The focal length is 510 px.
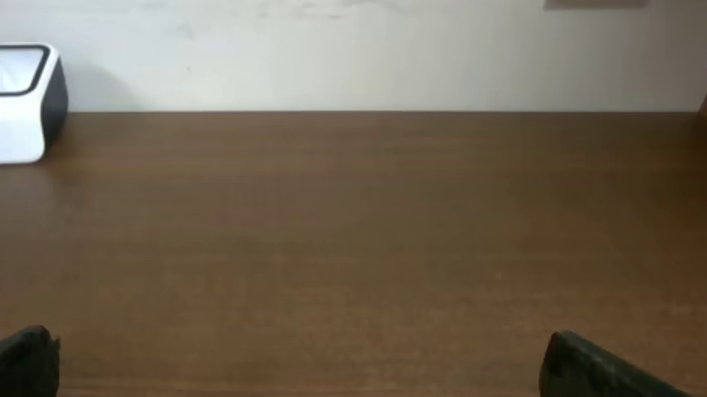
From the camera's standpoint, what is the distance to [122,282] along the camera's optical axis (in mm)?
347

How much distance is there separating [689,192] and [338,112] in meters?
0.378

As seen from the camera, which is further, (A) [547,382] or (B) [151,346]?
(B) [151,346]

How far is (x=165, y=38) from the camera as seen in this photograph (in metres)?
0.563

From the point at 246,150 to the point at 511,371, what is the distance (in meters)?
0.337

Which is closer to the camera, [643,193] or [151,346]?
[151,346]

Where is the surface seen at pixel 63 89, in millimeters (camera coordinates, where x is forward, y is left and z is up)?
(532, 329, 123)

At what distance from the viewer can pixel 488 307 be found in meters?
0.364

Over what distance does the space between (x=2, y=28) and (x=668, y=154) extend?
772 mm

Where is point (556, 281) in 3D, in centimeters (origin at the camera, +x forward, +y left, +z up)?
(39.4, -14.8, -6.0)

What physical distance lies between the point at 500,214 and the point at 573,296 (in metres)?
0.106

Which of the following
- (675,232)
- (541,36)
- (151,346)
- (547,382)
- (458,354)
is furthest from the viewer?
(541,36)

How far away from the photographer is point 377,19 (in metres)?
0.594

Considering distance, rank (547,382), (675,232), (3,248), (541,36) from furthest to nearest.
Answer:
(541,36) > (675,232) > (3,248) > (547,382)

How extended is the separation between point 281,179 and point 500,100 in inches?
13.45

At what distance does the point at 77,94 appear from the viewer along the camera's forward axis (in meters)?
0.582

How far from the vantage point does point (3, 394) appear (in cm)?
7.4

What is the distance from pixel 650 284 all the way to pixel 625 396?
371mm

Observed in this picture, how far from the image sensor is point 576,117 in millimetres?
681

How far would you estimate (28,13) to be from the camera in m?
0.521

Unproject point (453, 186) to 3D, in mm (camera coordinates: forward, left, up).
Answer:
(503, -95, 13)

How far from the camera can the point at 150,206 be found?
430mm

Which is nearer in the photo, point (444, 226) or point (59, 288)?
point (59, 288)
